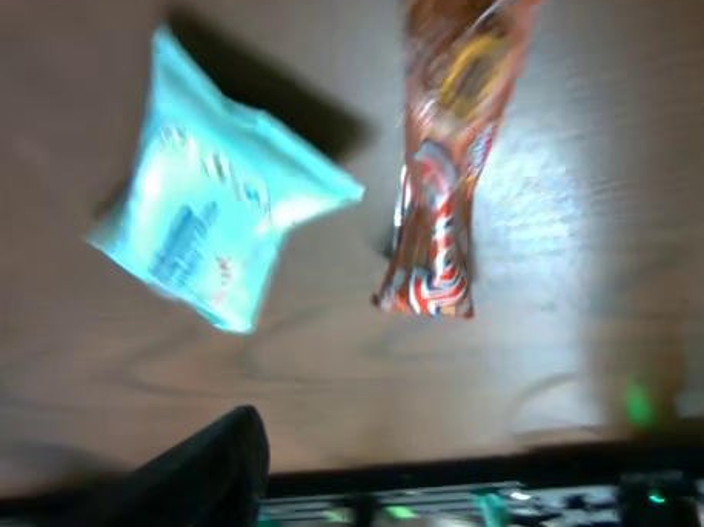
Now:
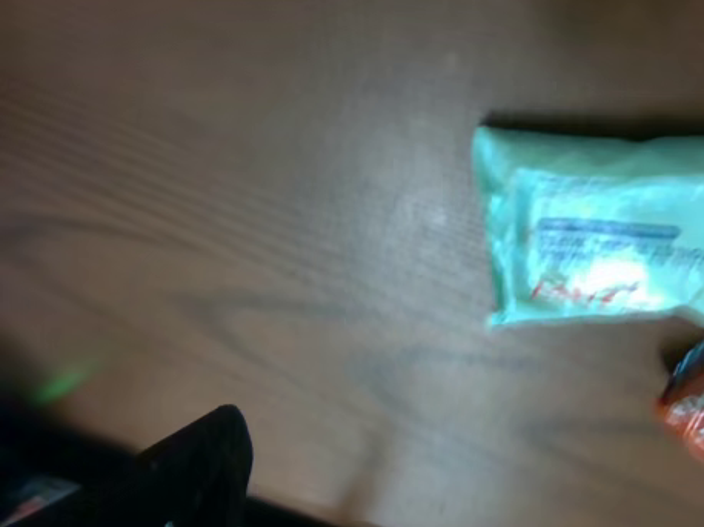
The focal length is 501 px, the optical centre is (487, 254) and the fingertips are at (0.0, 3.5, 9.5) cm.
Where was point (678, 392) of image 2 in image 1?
[383, 288]
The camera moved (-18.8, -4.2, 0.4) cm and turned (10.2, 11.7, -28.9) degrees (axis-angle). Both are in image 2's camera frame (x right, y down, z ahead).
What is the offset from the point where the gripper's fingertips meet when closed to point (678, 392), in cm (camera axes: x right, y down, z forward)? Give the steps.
In image 1: (383, 288)
Lens distortion: small
With the camera's turn undone = (383, 288) rotated by (-10.2, -11.7, 28.9) degrees = (244, 294)
Shift in x = 244 - 678 = -434 px
Pixels from centre = 244 - 487 = -243 px
Depth = (focal length · move right - pixels from centre · move ahead) / shift = (501 · (-18.8) - (-243) · 0.4) / (-434) = (-9418.8 - (-97.2)) / (-434) = -9321.6 / (-434) = 21.5 cm
Right of the camera = (x - centre x) · depth / focal length = (678 - 487) · 21.5 / 501 = 8.2 cm
Down from the camera = (y - centre y) · depth / focal length = (392 - 254) · 21.5 / 501 = 5.9 cm
From the fingertips = (right, down, depth) - fingertips = (8.2, 5.9, 21.5) - (0.0, 3.5, 9.5) = (8.2, 2.4, 12.0) cm
Between the fingers? no
